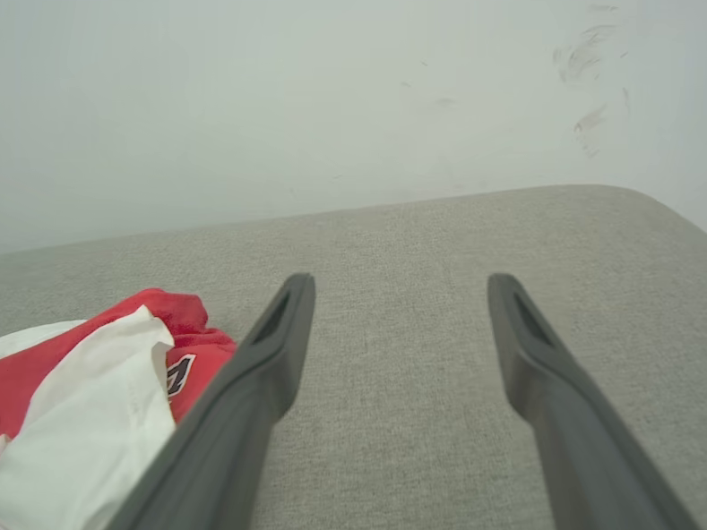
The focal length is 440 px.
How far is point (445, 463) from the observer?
0.218m

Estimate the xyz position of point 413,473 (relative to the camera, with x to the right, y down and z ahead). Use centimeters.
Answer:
(3.0, 10.4, 21.6)

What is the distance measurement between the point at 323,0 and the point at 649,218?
0.436 meters

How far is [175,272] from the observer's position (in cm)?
39.9

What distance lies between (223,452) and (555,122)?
2.108ft

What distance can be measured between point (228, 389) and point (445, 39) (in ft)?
1.865

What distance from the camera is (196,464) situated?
0.213ft

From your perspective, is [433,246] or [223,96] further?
[223,96]

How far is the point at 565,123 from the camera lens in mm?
588

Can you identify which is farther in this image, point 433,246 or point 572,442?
point 433,246

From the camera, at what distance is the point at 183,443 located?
6.8 cm

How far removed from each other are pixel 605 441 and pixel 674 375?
0.236m

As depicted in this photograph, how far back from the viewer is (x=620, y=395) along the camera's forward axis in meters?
0.234

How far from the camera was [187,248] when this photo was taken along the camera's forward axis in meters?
0.444

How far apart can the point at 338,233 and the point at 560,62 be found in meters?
0.389

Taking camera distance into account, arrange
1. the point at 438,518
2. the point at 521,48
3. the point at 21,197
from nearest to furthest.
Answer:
the point at 438,518, the point at 521,48, the point at 21,197

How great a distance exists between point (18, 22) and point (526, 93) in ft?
2.075

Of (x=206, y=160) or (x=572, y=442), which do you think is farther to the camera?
(x=206, y=160)

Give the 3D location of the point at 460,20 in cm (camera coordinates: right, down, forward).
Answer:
(13.1, -30.4, 52.5)

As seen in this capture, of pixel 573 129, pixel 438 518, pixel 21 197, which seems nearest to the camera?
pixel 438 518

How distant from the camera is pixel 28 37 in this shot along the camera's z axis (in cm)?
54.3

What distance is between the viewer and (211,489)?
63 mm

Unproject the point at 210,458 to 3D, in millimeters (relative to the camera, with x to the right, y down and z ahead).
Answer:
(-21, 28, 66)
